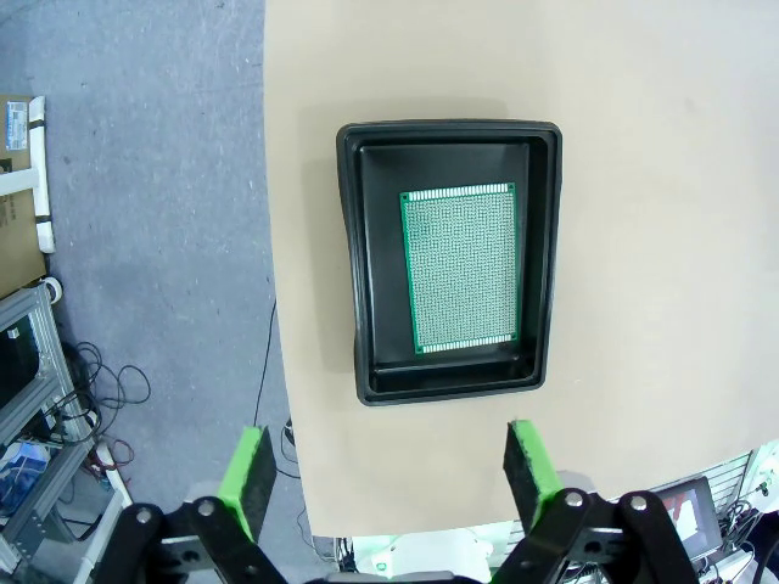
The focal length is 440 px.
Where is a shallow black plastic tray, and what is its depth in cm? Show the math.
Pixel: (387, 158)
Opposite edges: (351, 264), (553, 256)
Apparent size = √((553 − 351)² + (264 − 256)²) = 202 px
Real size ≈ 13.2 cm
Distance = focal length × real size / apparent size = 440 × 13.2 / 202 = 28.8 cm
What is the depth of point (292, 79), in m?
0.25
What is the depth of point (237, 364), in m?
1.28
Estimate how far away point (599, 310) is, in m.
0.33
